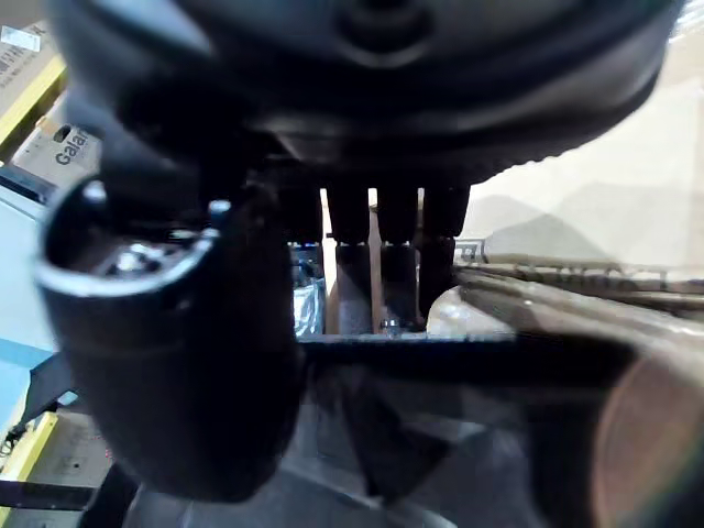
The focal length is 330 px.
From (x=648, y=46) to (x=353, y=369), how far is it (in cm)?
8.8

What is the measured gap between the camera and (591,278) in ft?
0.369

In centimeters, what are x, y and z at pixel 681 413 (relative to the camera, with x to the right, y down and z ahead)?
(7.3, 3.2, 7.4)

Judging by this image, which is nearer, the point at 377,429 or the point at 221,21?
the point at 221,21

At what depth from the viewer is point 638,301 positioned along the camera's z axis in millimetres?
95

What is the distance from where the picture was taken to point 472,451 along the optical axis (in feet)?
0.295

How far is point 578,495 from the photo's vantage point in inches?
3.07

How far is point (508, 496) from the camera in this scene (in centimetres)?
8.5

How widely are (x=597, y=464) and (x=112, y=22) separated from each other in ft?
0.397

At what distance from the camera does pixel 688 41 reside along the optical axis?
139 millimetres

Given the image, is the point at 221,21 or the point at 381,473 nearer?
the point at 221,21

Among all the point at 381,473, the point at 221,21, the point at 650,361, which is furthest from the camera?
the point at 381,473

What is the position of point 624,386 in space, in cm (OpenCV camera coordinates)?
(6.2, 2.7, 7.8)

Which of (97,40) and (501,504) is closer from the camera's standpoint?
(97,40)

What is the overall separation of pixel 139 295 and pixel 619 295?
12.7 centimetres

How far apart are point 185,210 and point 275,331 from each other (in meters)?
0.027

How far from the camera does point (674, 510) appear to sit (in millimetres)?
72

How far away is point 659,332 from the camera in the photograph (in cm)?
7.9

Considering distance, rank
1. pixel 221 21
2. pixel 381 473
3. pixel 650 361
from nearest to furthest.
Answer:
pixel 221 21 → pixel 650 361 → pixel 381 473

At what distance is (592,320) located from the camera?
84mm

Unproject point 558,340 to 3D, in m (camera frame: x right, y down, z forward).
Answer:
(0.051, 0.017, 0.085)

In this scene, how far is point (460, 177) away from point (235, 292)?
0.158ft
